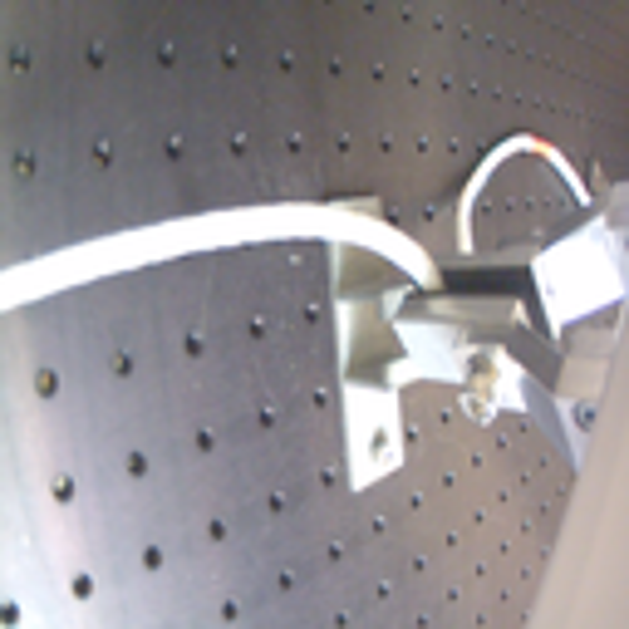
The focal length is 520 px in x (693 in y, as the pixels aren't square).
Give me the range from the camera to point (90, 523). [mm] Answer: 144 mm
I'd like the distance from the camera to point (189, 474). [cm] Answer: 16.5 cm
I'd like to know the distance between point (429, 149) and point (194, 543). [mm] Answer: 169 mm
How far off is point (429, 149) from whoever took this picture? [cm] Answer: 23.8 cm
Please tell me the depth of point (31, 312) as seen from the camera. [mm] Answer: 135 mm
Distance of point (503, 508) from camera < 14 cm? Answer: No
